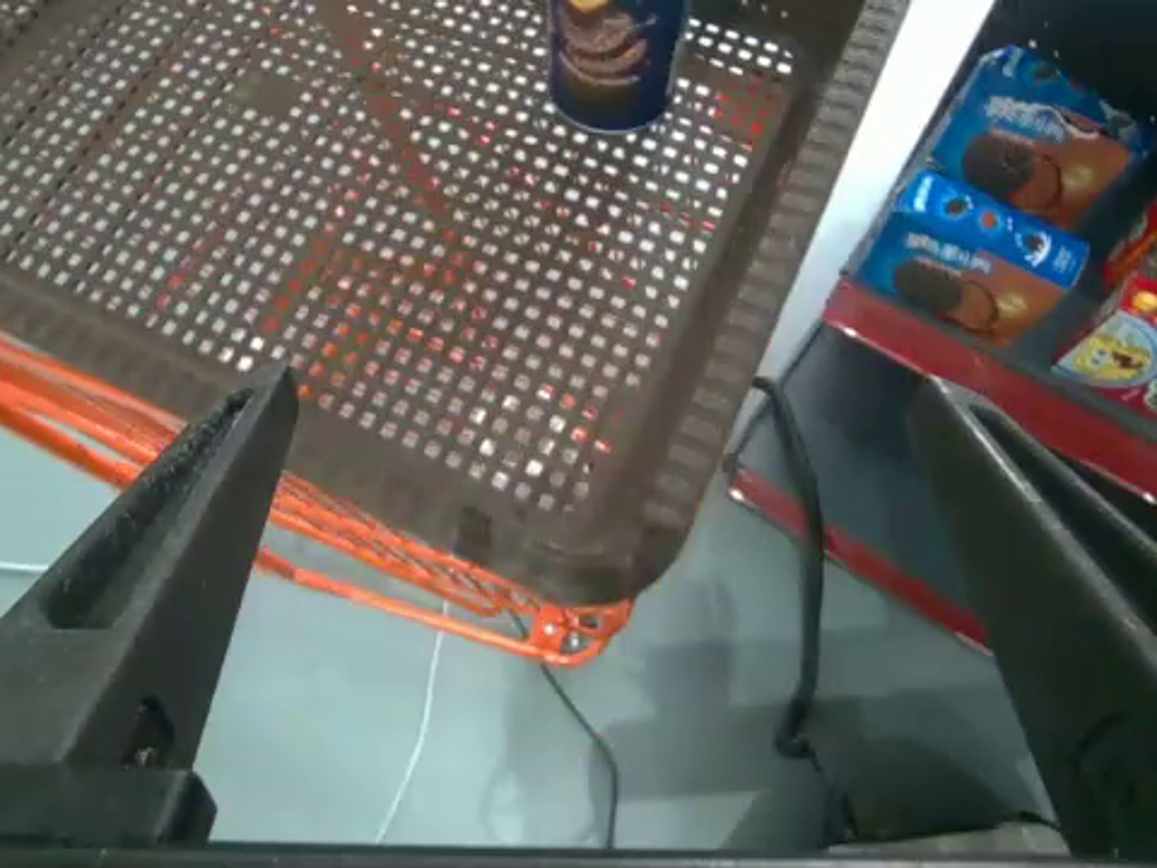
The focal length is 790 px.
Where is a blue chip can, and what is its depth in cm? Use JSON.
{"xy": [613, 59], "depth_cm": 34.7}
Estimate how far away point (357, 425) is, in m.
0.344
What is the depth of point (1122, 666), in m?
0.080
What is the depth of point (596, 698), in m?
1.068
